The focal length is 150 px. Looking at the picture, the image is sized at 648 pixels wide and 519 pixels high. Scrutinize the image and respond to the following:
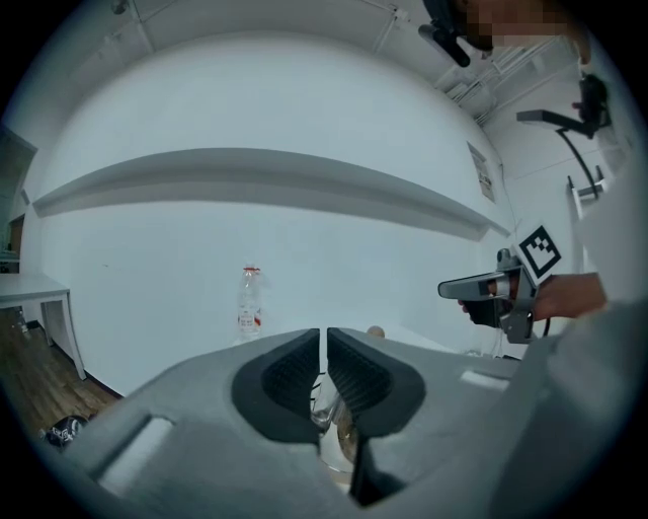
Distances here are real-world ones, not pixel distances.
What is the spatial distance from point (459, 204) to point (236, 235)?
116.8 centimetres

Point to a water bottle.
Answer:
[250, 301]

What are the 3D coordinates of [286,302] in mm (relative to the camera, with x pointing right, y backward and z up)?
(-159, -606, -181)

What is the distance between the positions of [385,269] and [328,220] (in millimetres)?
369

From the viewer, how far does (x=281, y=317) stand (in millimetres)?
601

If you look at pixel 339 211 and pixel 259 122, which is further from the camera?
pixel 339 211

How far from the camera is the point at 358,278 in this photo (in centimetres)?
69.3

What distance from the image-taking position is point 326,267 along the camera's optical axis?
2.141 feet

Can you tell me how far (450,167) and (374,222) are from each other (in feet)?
1.959

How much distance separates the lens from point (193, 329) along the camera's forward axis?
49.0 centimetres

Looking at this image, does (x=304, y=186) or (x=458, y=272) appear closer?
(x=304, y=186)

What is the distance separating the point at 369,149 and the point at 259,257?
616 millimetres

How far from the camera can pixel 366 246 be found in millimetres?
705

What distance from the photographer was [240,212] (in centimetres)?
56.0

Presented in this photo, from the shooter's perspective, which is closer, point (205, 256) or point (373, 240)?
point (205, 256)

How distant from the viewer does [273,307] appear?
1.945ft

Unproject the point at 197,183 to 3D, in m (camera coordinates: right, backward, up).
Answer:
(-0.542, -0.505, 0.321)

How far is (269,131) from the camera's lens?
43.0 centimetres
